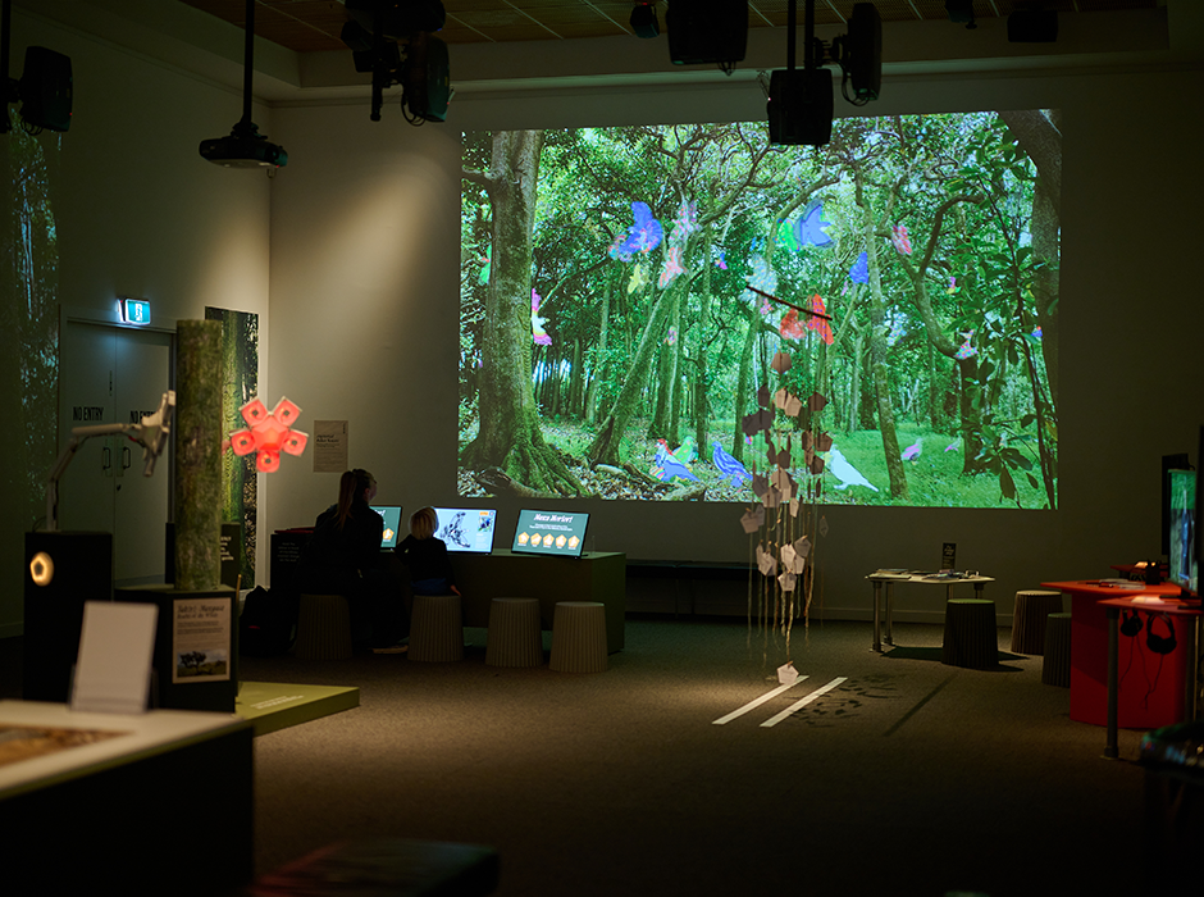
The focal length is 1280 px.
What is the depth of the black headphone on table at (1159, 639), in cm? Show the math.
Edges: (1161, 614), (1161, 655)
Real span ≈ 20.4 cm
Apparent span = 655 − 614 = 41 px
Depth = focal length × real span ÷ apparent span = 1280 × 20.4 ÷ 41 = 636.9 cm
